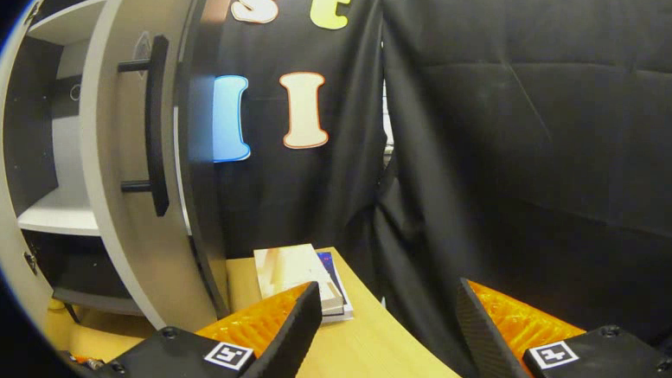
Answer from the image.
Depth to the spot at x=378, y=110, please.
109.4 cm
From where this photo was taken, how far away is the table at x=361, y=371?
45.8 cm
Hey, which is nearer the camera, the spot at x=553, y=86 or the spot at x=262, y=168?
the spot at x=553, y=86
